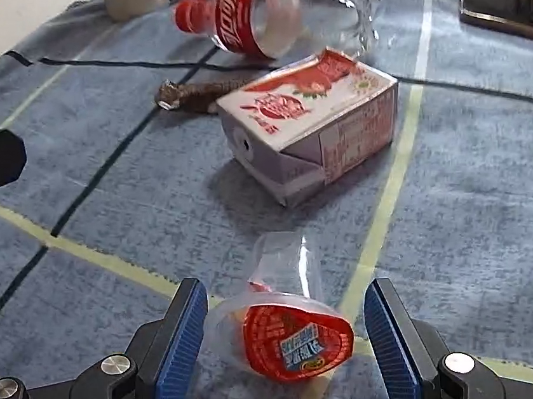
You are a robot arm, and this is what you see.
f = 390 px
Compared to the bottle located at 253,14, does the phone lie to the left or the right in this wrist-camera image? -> right
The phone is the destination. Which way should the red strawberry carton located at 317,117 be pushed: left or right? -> right
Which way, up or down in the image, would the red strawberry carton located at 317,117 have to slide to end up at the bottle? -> up
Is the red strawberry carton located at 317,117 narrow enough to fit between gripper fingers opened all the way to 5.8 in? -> Yes.
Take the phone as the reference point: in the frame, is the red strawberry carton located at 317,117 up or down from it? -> down
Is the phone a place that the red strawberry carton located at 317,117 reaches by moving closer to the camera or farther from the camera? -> farther
